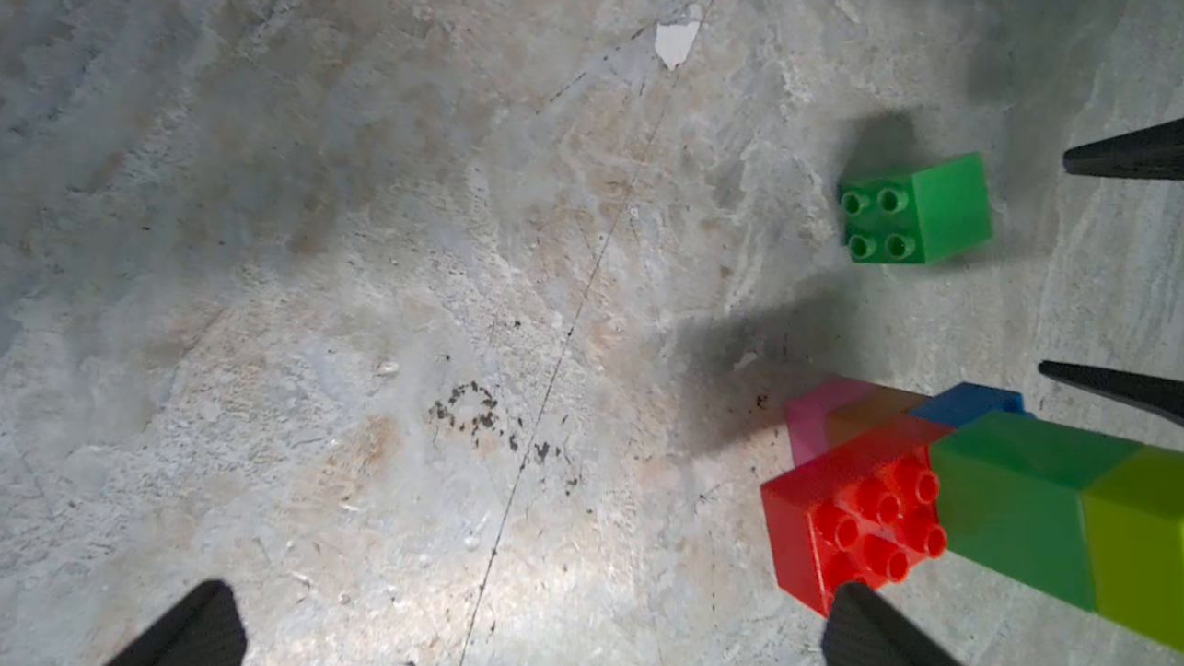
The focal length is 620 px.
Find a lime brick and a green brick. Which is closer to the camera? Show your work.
Lime brick: at (1178, 517), depth ~ 13.7 cm
Green brick: at (1018, 466), depth ~ 16.8 cm
Compare the depths: 13.7 < 16.8
Closer to the camera: lime brick
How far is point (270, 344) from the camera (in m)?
0.174
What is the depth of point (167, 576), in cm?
16.5
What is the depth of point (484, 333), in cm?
19.7
